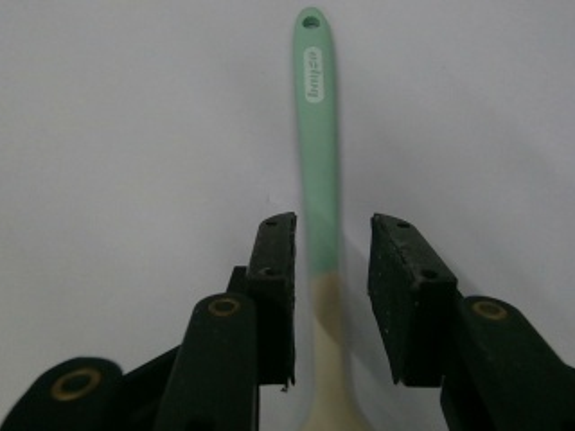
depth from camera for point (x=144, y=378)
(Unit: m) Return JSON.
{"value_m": 0.063}
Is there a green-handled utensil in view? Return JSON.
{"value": true}
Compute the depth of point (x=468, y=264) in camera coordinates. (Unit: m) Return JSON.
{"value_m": 0.136}
